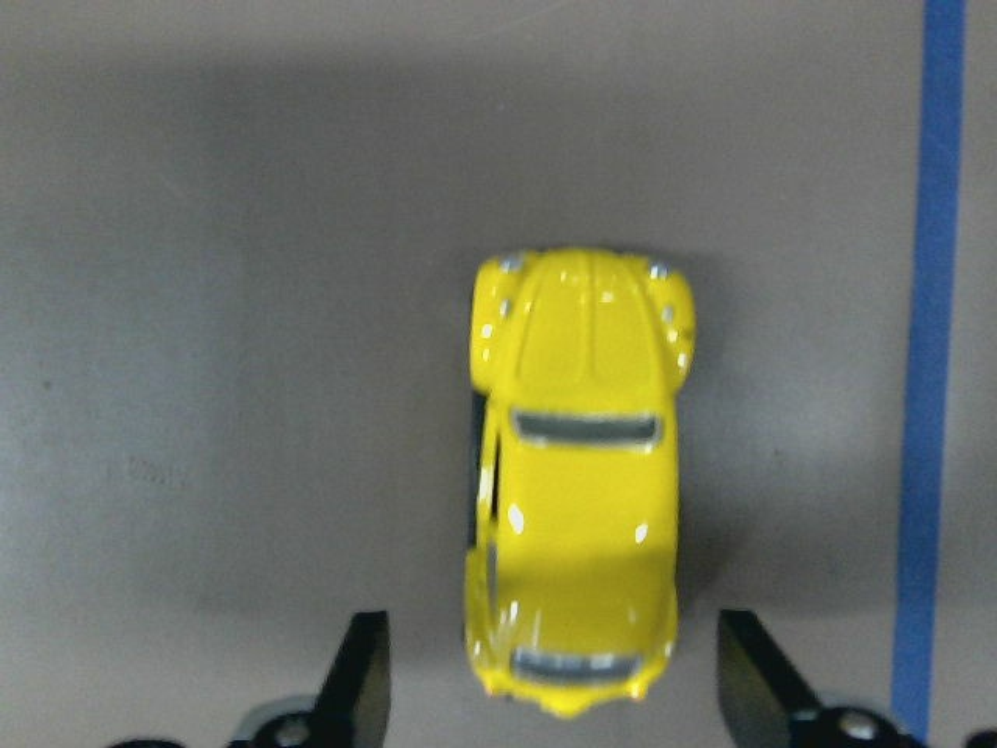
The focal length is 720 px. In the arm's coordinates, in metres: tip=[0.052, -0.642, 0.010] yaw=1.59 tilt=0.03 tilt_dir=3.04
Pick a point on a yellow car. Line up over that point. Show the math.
Yellow car: at (583, 334)
Where the gripper would land: (558, 635)
Offset right in the image ≈ 0.004 m
Offset up in the image ≈ 0.067 m
Image right, in the arm's axes = (cos(yaw), sin(yaw)) = (cos(1.59), sin(1.59)) = (-0.019, 1.000)
Image up, in the arm's axes = (-sin(yaw), cos(yaw)) = (-1.000, -0.019)
Move = offset right × image right + offset up × image up = 0.004 × (-0.019, 1.000) + 0.067 × (-1.000, -0.019) = (-0.067, 0.003) m
New position = tip + move = (0.052, -0.642) + (-0.067, 0.003) = (-0.015, -0.639) m
Distance to move = √((-0.067)² + 0.003²) = 0.067 m
Lined up already (within 0.02 m)? 0.067 ≥ 0.02, so no
